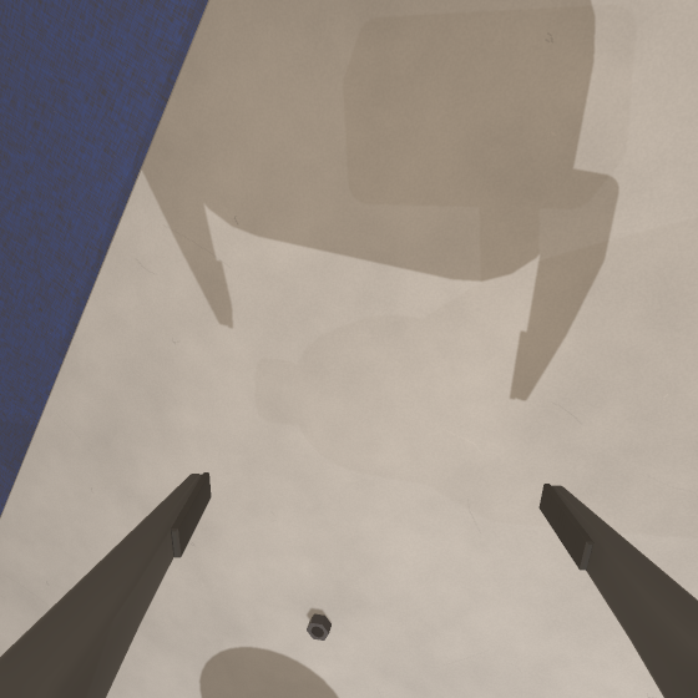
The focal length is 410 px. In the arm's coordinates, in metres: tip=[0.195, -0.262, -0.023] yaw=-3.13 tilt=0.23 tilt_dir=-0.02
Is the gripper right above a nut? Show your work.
Nut: pixel (319, 627)
Where the gripper would land: (394, 425)
Error right in the picture ≈ -0.028 m
Error up in the picture ≈ -0.111 m
Picture right, in the arm's axes = (cos(yaw), sin(yaw)) = (cos(-3.13), sin(-3.13)) = (-1.000, -0.012)
Picture up, in the arm's axes = (-sin(yaw), cos(yaw)) = (0.012, -1.000)
Move = error right * picture right + error up * picture up = -0.028 * (-1.000, -0.012) + (-0.111) * (0.012, -1.000) = (0.027, 0.111) m
Goal = tip + move = (0.195, -0.262) + (0.027, 0.111) = (0.222, -0.151) m
Distance to move = sqrt(0.027^2 + 0.111^2) = 0.114 m
Lined up (within 0.02 m)? 0.114 >= 0.02, so no
